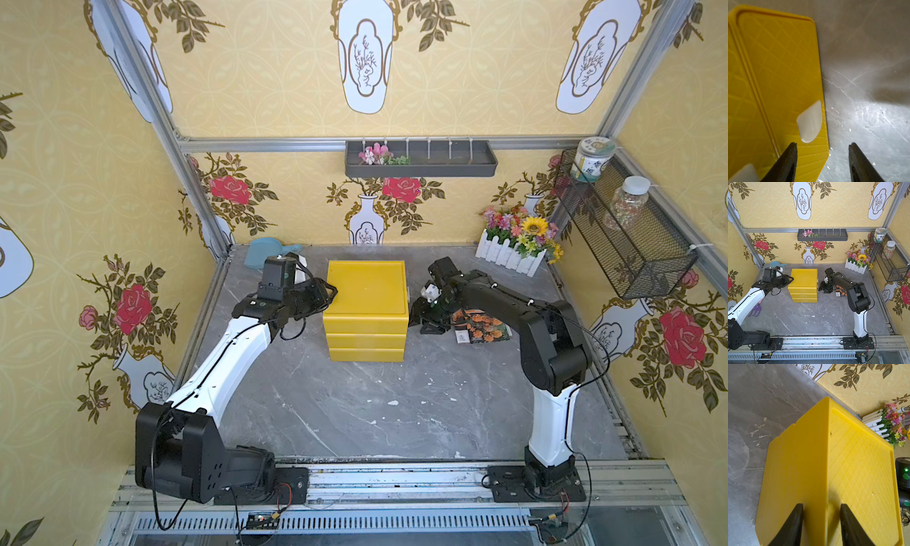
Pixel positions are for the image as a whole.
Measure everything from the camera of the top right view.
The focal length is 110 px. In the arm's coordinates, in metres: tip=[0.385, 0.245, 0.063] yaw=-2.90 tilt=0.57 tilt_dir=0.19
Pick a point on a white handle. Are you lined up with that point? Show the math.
White handle: at (810, 122)
Spot straight below the gripper: (844, 113)
Gap right in the image: about -0.024 m
Gap up in the image: about 0.004 m
Image right, in the arm's axes = (cos(yaw), sin(yaw)) = (cos(-2.90), sin(-2.90)) = (-0.971, -0.239)
Image up, in the arm's axes = (-sin(yaw), cos(yaw)) = (0.239, -0.971)
Move = gap right * image right + gap up * image up = -0.024 * (-0.971, -0.239) + 0.004 * (0.239, -0.971) = (0.024, 0.002) m
Goal = tip + move = (0.385, 0.245) + (0.024, 0.002) = (0.409, 0.247) m
Length of the move = sqrt(0.024^2 + 0.002^2) = 0.024 m
Lined up (within 0.02 m)? 0.024 >= 0.02, so no
